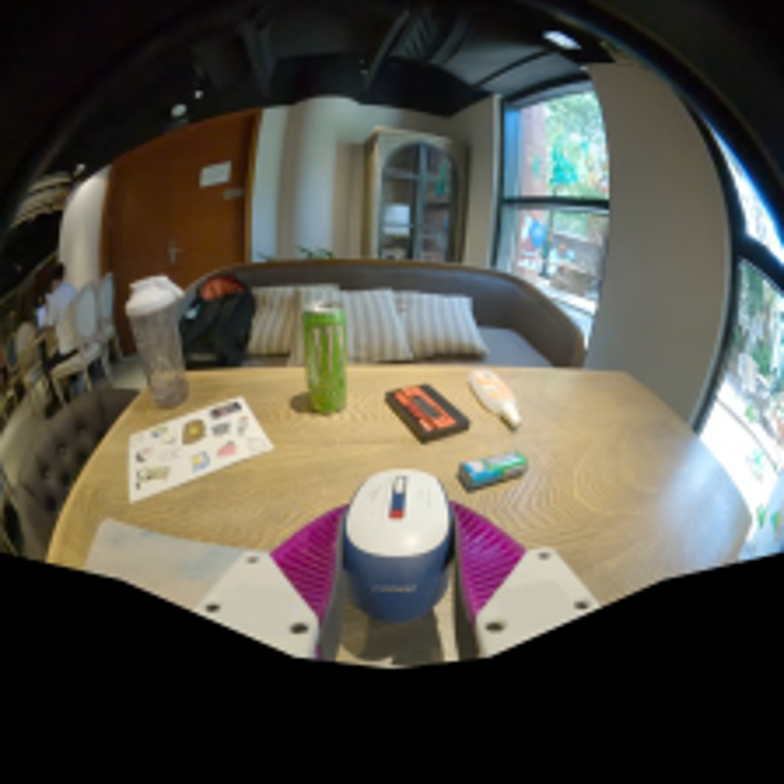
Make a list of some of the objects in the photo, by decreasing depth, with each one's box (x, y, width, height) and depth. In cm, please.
- wooden display cabinet: [364, 130, 105, 132]; 216.0 cm
- brown sofa: [210, 259, 374, 109]; 139.2 cm
- striped pillow: [396, 290, 94, 70]; 121.7 cm
- striped pillow: [248, 284, 92, 73]; 119.9 cm
- striped pillow: [290, 290, 123, 74]; 117.1 cm
- black backpack: [178, 276, 78, 95]; 107.6 cm
- white glue bottle: [469, 371, 53, 59]; 49.4 cm
- black and red cassette: [385, 385, 84, 56]; 43.2 cm
- green drink can: [301, 301, 45, 112]; 37.3 cm
- sticker sheet: [130, 399, 143, 105]; 34.9 cm
- clear shaker bottle: [126, 276, 63, 134]; 33.2 cm

